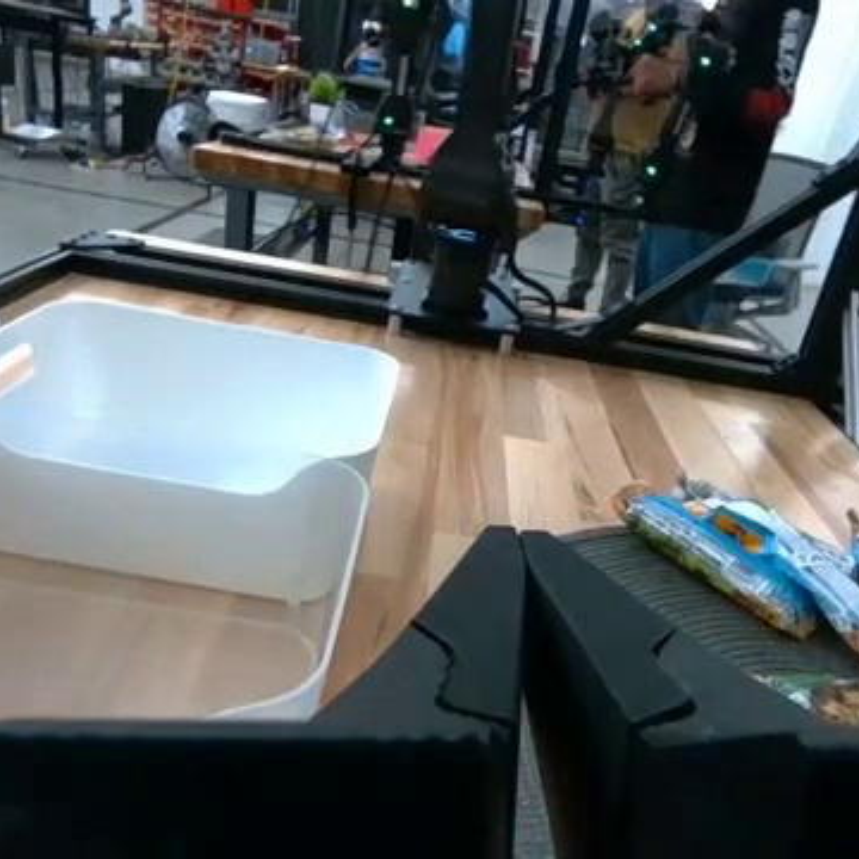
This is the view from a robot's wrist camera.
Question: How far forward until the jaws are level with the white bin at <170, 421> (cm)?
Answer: Approximately 33.4 cm

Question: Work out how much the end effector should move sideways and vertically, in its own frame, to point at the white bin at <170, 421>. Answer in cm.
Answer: Left by 18.2 cm; down by 9.1 cm

